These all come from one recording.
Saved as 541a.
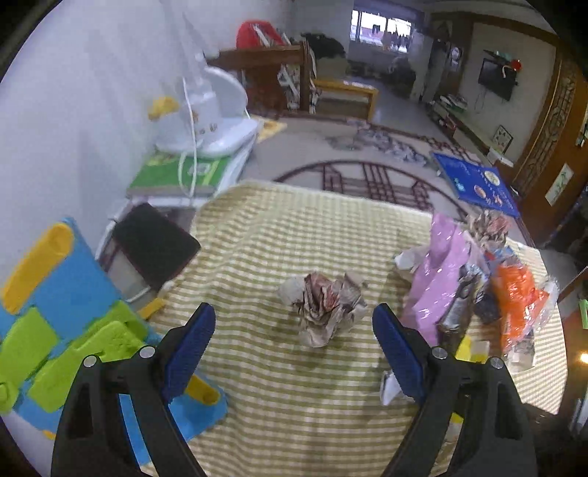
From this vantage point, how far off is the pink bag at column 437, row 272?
16.2 centimeters

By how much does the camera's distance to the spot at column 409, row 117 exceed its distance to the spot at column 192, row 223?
239.4 centimeters

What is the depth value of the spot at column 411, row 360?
6.7 centimeters

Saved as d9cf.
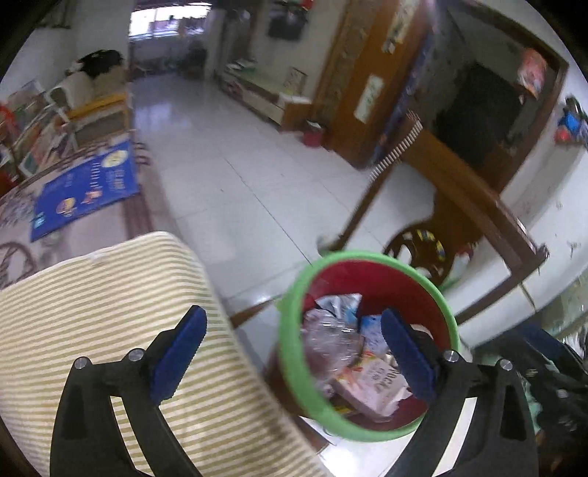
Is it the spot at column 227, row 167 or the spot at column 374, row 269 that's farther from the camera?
The spot at column 227, row 167

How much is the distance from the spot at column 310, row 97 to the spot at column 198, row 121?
127.2 centimeters

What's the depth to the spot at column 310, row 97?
213.7 centimeters

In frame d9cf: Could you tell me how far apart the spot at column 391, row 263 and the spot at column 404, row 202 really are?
198.6 centimeters

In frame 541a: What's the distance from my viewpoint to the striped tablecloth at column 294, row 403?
17.0 centimeters

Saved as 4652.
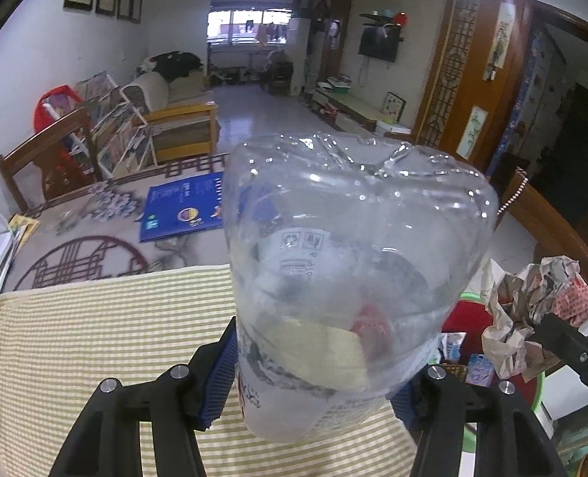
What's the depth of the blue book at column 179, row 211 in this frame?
45.7 centimeters

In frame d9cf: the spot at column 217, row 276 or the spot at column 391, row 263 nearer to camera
The spot at column 391, row 263

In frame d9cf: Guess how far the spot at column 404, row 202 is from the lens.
199.1 centimeters

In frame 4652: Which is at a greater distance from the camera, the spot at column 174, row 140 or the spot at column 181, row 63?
The spot at column 181, row 63

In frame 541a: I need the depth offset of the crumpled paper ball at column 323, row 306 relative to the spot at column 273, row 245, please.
-8.8 centimeters

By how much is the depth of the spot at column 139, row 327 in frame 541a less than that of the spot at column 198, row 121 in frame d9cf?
192.6 centimeters

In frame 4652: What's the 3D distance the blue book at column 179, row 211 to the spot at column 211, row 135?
162.8 centimeters

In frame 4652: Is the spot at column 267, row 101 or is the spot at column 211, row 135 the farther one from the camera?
The spot at column 267, row 101

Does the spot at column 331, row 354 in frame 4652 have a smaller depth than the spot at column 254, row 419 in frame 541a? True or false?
True

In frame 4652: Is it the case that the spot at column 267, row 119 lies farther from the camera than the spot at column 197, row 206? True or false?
True

